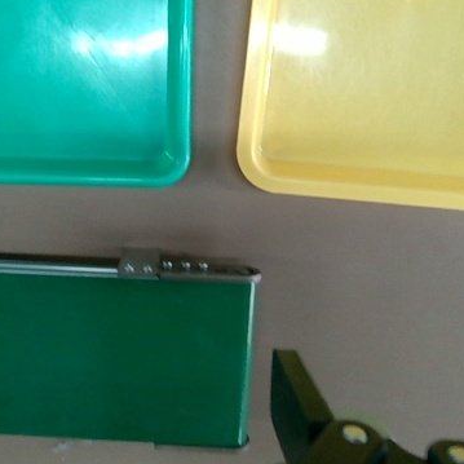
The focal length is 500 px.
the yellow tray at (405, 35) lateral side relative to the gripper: right
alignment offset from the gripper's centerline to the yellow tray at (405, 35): 0.219 m to the right, then 0.150 m up
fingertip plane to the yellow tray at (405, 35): 0.274 m
